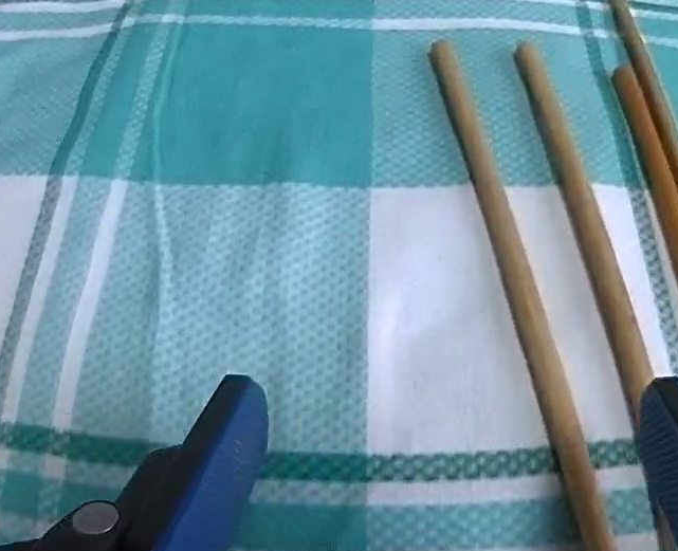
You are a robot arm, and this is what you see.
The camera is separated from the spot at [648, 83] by 19.3 centimeters.
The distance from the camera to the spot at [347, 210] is 17.5 centimeters.
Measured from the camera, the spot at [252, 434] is 11.7 centimeters away.
